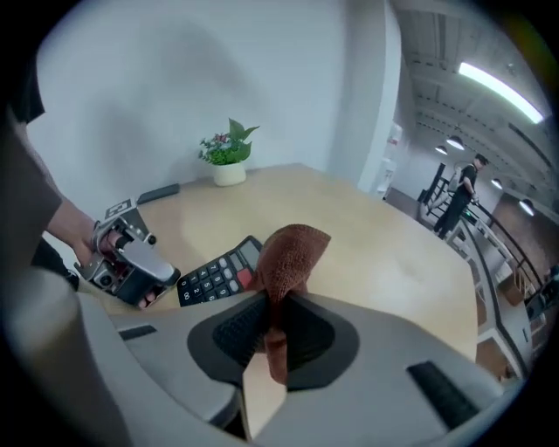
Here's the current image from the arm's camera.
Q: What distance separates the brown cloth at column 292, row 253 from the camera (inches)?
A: 4.0 in
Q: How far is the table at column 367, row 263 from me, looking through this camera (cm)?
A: 23.6 cm
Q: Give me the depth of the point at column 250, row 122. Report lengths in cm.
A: 50.1 cm
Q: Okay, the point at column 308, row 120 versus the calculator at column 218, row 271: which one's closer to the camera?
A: the calculator at column 218, row 271
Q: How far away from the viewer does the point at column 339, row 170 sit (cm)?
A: 108.0 cm
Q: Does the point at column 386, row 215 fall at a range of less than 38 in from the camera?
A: yep
